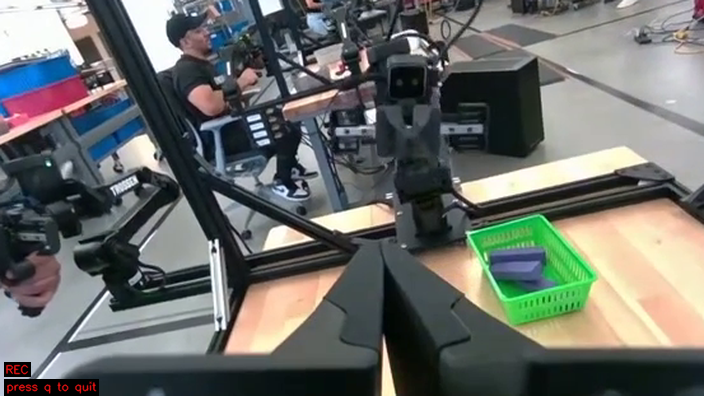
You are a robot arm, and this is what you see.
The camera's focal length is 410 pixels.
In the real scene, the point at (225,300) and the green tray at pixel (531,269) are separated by 0.479 m, point to point.
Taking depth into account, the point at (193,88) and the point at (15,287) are 1.647 m apart.
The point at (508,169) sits 2.374 m from the camera.
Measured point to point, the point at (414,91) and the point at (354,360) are 0.474 m apart.
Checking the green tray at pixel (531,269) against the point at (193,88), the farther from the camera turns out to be the point at (193,88).
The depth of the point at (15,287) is 0.569 m.
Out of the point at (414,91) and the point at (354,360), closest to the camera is the point at (354,360).
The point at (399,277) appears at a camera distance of 0.084 m.
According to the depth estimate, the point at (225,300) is 0.690 m from the camera.
